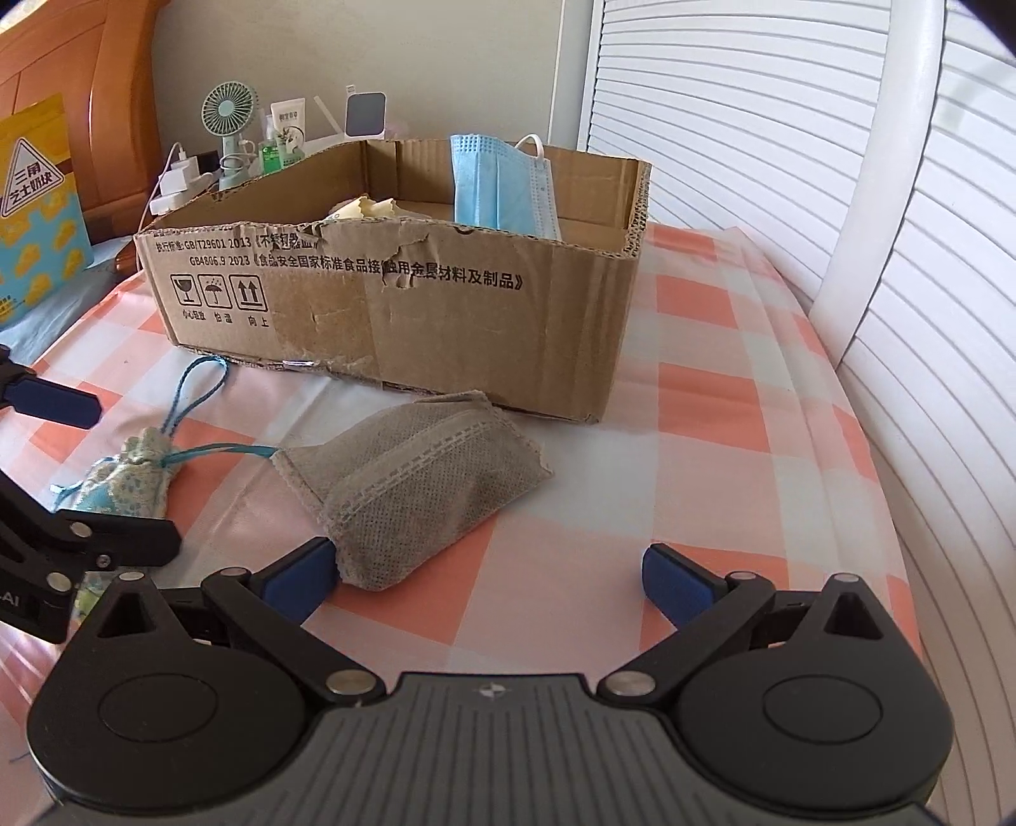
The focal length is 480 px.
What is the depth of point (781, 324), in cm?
28.2
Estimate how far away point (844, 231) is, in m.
0.257
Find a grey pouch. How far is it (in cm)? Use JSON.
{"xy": [418, 474], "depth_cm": 15.4}
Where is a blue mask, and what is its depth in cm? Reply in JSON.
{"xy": [502, 187], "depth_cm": 22.2}
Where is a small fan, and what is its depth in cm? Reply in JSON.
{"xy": [227, 113], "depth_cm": 57.1}
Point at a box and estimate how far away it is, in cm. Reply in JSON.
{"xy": [435, 305], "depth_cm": 17.2}
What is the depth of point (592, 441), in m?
0.196
